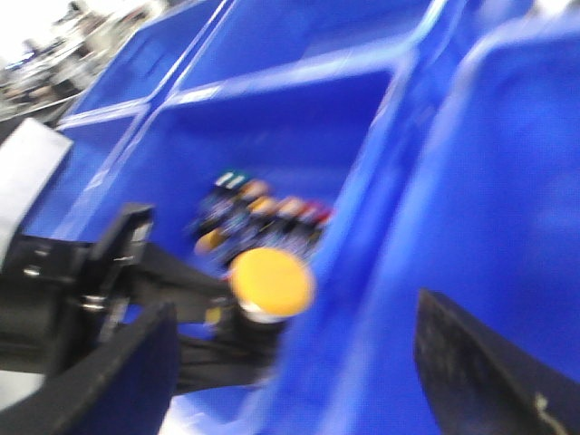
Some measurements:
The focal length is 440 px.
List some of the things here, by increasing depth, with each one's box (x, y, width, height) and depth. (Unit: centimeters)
- blue plastic bin: [320, 14, 260, 420], 28.8 cm
- small bottle with colored cap: [256, 197, 48, 50], 53.8 cm
- small bottle with colored cap: [217, 198, 59, 69], 57.1 cm
- small bottle with colored cap: [196, 170, 52, 67], 64.8 cm
- blue plastic bin: [63, 0, 165, 121], 90.9 cm

